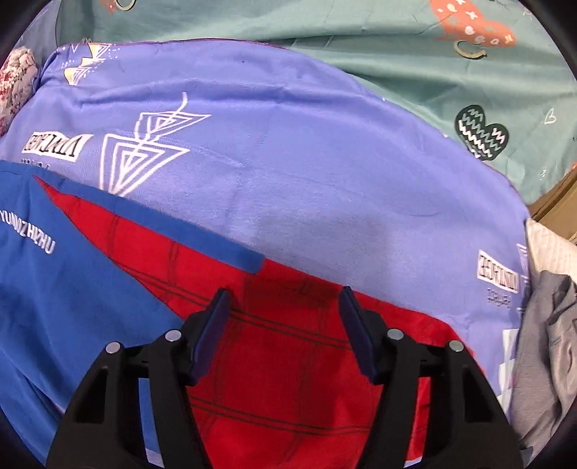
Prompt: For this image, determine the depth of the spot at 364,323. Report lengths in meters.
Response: 0.084 meters.

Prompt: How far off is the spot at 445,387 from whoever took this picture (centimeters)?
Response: 4.7 centimeters.

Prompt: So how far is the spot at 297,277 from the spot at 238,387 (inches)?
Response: 3.0 inches.

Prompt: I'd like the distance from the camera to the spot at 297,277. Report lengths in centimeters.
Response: 13.0 centimeters.

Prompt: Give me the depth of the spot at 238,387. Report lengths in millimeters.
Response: 104 millimeters.

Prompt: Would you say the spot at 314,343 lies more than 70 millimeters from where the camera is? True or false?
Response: True.

